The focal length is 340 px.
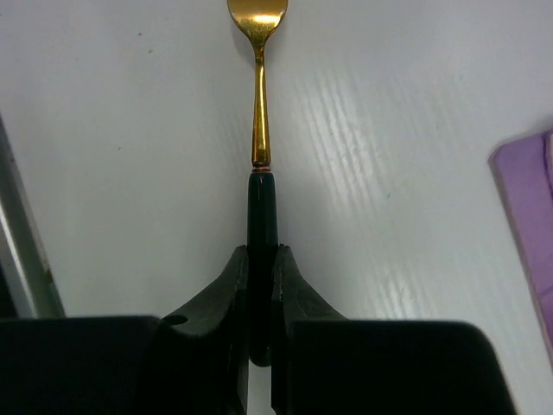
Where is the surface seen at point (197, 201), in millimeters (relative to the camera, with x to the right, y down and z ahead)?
(-37, -4, 156)

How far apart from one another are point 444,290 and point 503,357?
0.124 ft

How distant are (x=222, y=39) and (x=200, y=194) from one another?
71mm

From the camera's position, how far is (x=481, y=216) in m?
0.145

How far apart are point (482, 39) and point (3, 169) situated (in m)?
0.227

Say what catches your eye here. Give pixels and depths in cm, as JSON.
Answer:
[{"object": "purple hem", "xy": [529, 198], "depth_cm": 14.2}]

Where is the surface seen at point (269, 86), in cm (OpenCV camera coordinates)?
(-0.4, -5.5, 15.2)

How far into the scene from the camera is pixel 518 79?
14.2 cm

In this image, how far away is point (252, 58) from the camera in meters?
0.152

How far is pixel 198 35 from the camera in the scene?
0.154 m

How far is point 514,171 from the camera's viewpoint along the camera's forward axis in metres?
0.143

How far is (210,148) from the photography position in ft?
0.508

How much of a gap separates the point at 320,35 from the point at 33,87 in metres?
0.137

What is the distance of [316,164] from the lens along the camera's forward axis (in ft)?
0.495

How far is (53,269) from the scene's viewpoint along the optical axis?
6.43 inches
